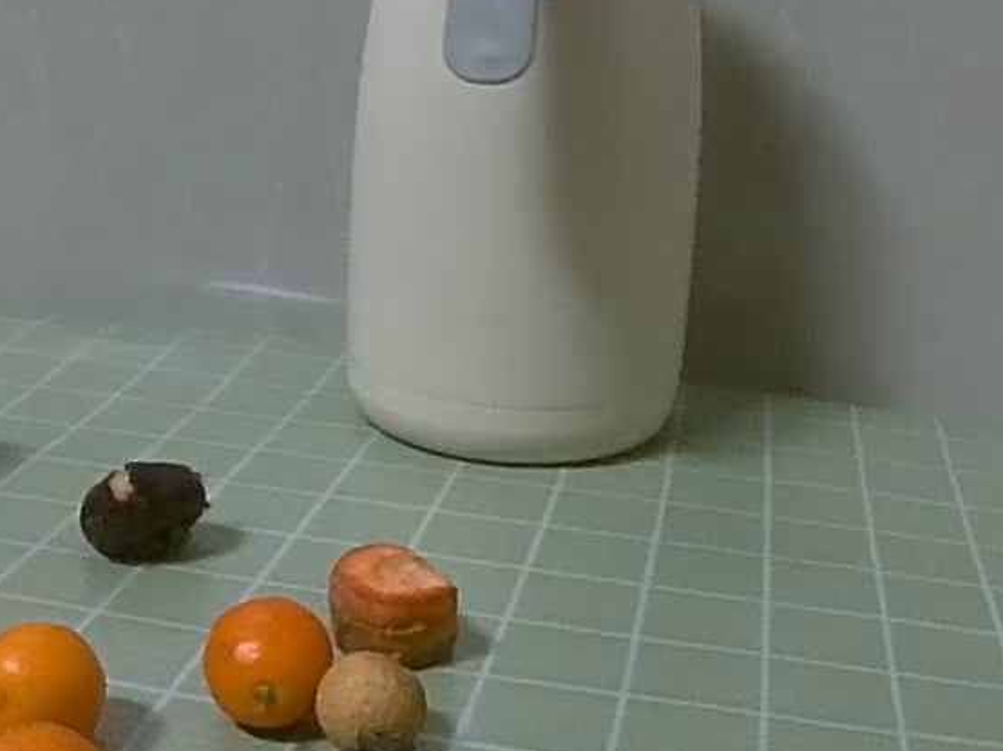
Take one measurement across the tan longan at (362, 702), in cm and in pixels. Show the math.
True size ≈ 2.5 cm
Opposite edges: (315, 702), (426, 702)
Apparent size = 426 - 315 = 111 px
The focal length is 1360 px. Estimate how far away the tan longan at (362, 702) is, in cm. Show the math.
Distance from the camera = focal length * true size / apparent size = 1360 * 2.5 / 111 = 30.6 cm
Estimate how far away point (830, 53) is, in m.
0.542
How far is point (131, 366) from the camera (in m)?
0.582
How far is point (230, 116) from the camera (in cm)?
62.8
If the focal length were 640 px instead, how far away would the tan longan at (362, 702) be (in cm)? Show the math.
Distance from the camera = focal length * true size / apparent size = 640 * 2.5 / 111 = 14.4 cm
